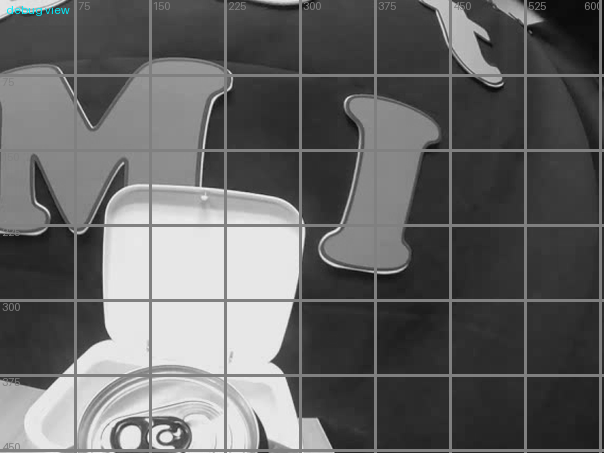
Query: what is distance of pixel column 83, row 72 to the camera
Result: Estimated at 0.350m.
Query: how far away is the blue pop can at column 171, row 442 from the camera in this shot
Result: The depth is 0.079m.
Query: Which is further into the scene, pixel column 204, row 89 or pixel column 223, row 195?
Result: Looks like pixel column 204, row 89.
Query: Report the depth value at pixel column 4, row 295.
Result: Roughly 0.380m.
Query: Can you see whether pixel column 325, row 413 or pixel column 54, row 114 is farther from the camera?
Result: It's pixel column 325, row 413.
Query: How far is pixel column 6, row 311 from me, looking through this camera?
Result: Roughly 0.386m from the viewpoint.
